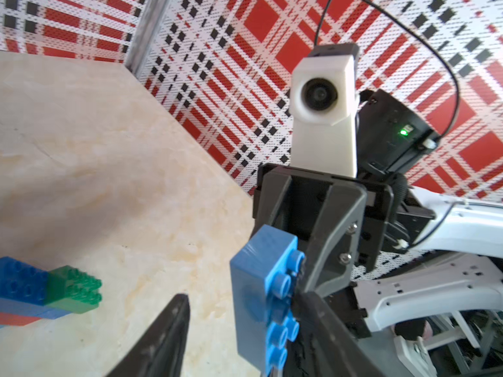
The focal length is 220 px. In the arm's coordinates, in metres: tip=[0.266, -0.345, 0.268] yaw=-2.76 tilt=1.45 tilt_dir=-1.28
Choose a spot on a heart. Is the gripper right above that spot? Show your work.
Heart: at (11, 288)
Where the gripper would land: (244, 303)
Gap right in the picture ~ -0.107 m
Gap up in the picture ~ 0.050 m
Picture right, in the arm's axes = (cos(yaw), sin(yaw)) = (cos(-2.76), sin(-2.76)) = (-0.928, -0.372)
Picture up, in the arm's axes = (-sin(yaw), cos(yaw)) = (0.372, -0.928)
Move = gap right * picture right + gap up * picture up = -0.107 * (-0.928, -0.372) + 0.050 * (0.372, -0.928) = (0.118, -0.007) m
Goal = tip + move = (0.266, -0.345) + (0.118, -0.007) = (0.384, -0.352) m
Distance to move = sqrt(0.118**2 + (-0.007)**2) = 0.118 m
Lined up (within 0.02 m)? 0.118 >= 0.02, so no
